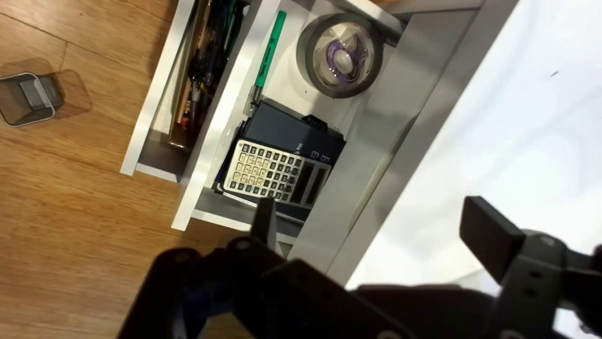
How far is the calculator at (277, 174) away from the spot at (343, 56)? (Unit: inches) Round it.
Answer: 7
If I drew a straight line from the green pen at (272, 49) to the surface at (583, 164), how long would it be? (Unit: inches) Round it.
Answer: 13
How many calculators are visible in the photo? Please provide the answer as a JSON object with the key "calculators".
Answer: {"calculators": 1}
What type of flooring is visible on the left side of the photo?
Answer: The floor appears to be made of brown wood or a wood-like material.
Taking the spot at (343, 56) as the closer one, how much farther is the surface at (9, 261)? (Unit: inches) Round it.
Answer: 20
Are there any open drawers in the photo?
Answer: Yes, there are open drawers in the photo.
